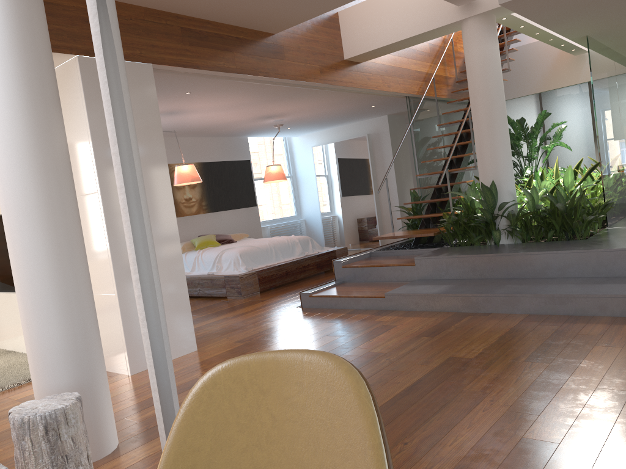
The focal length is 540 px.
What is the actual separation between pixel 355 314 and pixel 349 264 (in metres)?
1.08

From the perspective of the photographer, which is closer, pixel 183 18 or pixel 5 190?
pixel 5 190

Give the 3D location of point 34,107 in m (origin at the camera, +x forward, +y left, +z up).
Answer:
(2.42, 1.24, 0.57)

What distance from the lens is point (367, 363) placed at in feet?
11.2

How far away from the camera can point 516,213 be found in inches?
209

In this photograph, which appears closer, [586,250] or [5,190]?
[5,190]

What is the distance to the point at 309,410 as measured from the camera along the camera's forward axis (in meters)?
1.14

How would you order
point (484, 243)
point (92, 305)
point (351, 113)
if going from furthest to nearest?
1. point (351, 113)
2. point (484, 243)
3. point (92, 305)

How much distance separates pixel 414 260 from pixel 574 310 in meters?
1.87

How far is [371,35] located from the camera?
5875 mm

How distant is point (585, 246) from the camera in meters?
4.43

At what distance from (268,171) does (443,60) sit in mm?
3100

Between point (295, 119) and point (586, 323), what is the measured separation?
5.94 m

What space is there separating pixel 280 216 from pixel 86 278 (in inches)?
323

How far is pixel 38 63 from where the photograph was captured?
2.45m

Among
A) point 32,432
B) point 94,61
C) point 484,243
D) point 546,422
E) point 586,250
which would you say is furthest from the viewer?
point 484,243

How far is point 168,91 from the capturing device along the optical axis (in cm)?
551

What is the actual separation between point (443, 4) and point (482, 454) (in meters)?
4.53

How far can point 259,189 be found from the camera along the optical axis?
10.4 m

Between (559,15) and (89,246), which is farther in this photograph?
(559,15)

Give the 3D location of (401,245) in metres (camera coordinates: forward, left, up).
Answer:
(6.49, -1.06, -0.14)

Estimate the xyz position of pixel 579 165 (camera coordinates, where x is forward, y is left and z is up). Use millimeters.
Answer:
(7479, -3681, 957)

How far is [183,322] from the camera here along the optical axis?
167 inches
